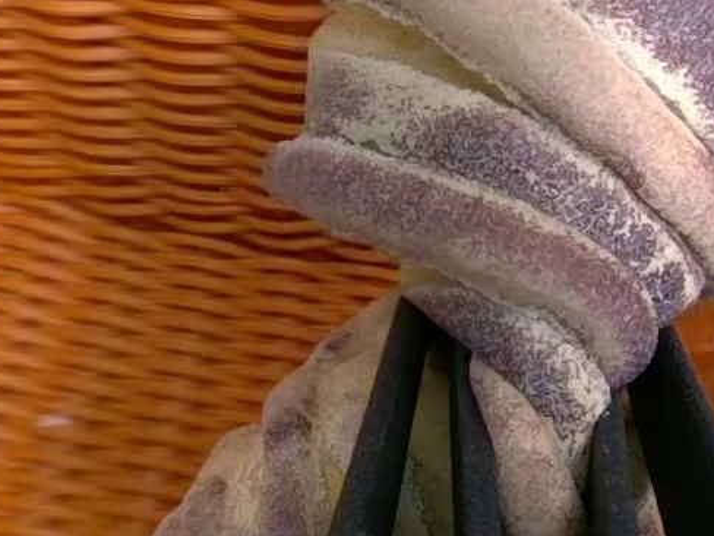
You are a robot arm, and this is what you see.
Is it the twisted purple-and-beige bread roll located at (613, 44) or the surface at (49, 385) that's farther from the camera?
It would be the surface at (49, 385).

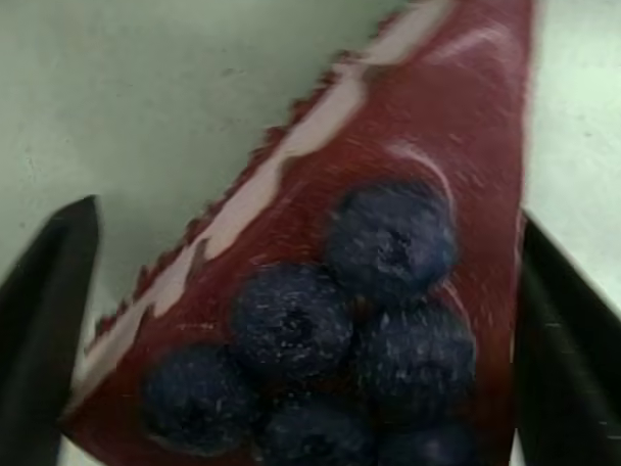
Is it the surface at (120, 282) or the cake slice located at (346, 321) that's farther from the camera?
It would be the surface at (120, 282).

